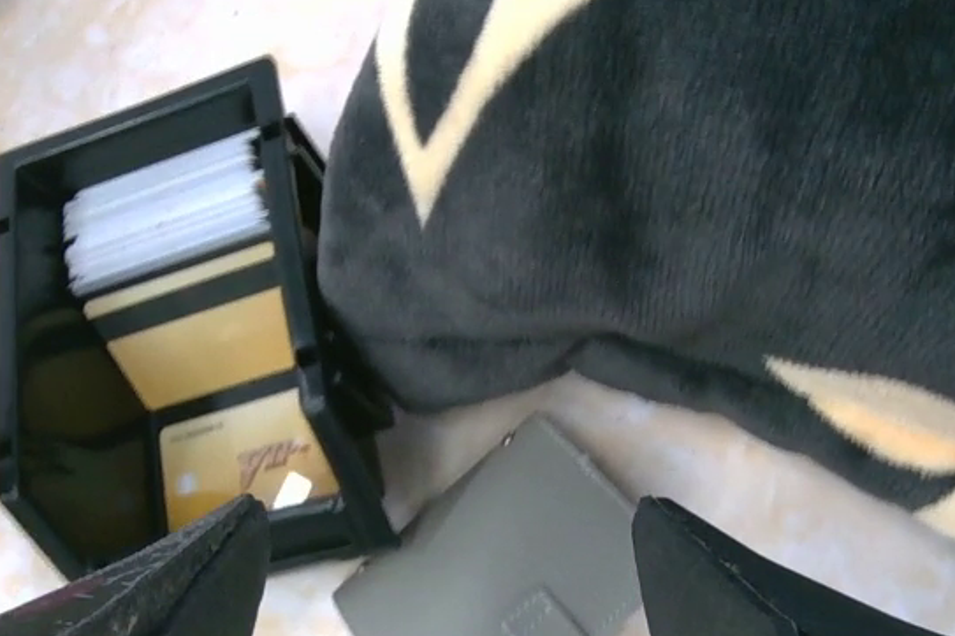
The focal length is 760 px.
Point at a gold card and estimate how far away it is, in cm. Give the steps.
Position in the image: (217, 348)
Edge pixels: (193, 315), (217, 390)
Apparent span = √((217 - 193)² + (390 - 315)²) = 79 px
Actual span ≈ 3.4 cm
Depth = focal length · actual span / apparent span = 760 · 3.4 / 79 = 32.7 cm
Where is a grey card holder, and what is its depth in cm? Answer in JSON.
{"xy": [486, 608], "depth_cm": 26.0}
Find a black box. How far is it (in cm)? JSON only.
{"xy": [76, 424], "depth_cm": 28.4}
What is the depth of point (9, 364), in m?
0.26
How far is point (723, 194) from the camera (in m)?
0.16
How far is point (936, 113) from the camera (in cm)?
13.3
